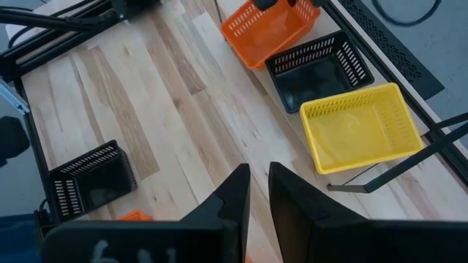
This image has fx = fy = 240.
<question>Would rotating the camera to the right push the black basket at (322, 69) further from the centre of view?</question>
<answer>No.</answer>
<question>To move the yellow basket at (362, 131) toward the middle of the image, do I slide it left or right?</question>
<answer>Left.</answer>
